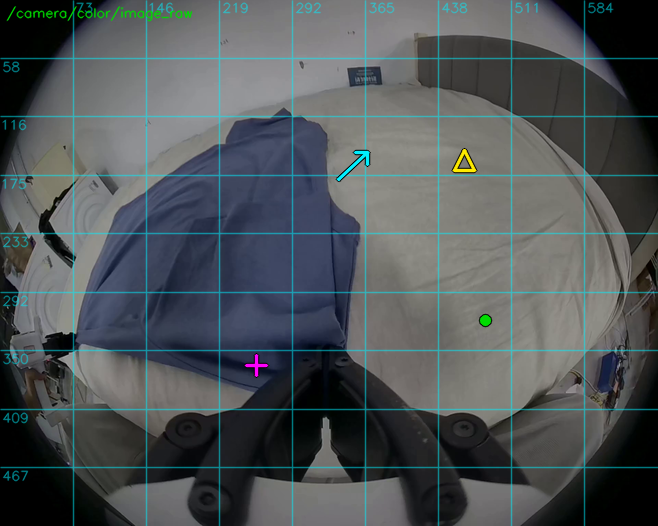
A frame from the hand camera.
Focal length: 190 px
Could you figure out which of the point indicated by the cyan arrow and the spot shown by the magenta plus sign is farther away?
point indicated by the cyan arrow
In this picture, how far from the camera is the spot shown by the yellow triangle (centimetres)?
20.3
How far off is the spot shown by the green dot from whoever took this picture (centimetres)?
10.9
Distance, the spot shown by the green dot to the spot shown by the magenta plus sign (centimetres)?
17.1
